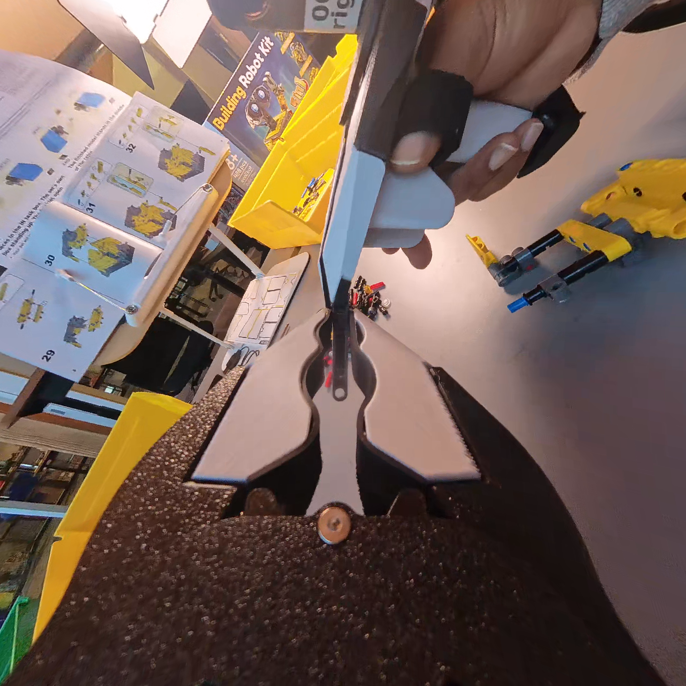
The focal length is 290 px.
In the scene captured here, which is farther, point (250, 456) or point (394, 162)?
point (394, 162)

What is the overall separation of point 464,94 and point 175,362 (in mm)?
2423

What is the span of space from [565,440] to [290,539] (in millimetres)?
139

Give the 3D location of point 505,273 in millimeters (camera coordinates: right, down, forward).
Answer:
(104, -44, 184)

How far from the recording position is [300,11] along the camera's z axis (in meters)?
0.151

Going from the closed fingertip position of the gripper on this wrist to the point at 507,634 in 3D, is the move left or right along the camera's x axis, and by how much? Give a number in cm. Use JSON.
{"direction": "right", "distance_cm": 2.3}

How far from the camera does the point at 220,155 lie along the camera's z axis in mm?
403

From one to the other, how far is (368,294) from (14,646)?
482mm

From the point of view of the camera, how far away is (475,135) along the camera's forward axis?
14.4cm

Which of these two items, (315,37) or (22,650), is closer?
(22,650)

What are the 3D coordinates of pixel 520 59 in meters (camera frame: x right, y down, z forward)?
(0.077, -0.123, 0.125)

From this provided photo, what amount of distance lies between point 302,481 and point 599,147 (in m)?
0.263

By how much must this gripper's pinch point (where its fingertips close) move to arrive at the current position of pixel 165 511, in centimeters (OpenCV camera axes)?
(-3.5, 4.8, -9.5)

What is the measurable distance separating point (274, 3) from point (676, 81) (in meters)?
0.232

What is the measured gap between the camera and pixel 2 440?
68.75 inches

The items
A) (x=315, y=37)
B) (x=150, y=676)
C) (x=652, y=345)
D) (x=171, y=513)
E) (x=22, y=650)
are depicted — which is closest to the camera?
(x=150, y=676)

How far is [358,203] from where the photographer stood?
0.124 metres

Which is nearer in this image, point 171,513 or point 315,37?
point 171,513

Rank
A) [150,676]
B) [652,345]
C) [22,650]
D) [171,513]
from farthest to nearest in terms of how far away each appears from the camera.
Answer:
1. [22,650]
2. [652,345]
3. [171,513]
4. [150,676]

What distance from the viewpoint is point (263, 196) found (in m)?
0.609

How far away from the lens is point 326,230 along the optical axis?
0.159 meters

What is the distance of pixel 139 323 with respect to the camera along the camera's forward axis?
1.130 feet

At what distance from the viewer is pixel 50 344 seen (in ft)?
1.048

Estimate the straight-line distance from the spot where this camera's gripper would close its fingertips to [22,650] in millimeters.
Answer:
446

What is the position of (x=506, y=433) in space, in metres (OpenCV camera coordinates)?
(0.042, 0.023, 0.074)

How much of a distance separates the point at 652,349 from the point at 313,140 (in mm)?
592

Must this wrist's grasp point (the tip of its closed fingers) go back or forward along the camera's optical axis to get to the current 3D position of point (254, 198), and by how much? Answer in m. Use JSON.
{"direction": "forward", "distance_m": 0.454}
